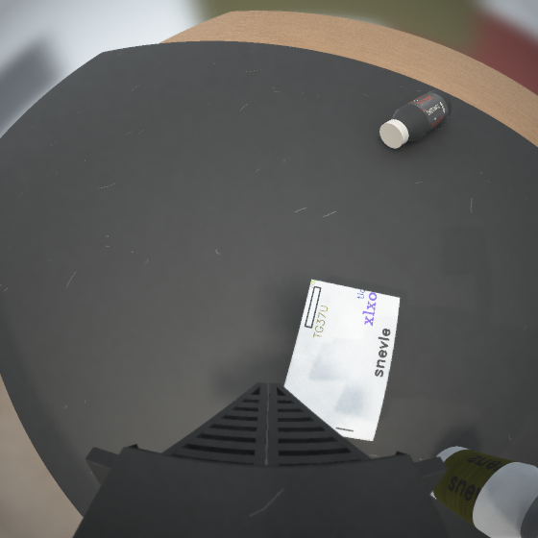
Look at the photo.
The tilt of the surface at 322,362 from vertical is 90 degrees.
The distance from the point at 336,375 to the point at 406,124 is 10.1 inches.
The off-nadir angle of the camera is 25 degrees.
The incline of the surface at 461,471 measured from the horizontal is 90 degrees.
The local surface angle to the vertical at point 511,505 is 22 degrees.
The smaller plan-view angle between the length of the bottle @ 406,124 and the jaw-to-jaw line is 41 degrees.
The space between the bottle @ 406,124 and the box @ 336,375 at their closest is 6.9 inches.
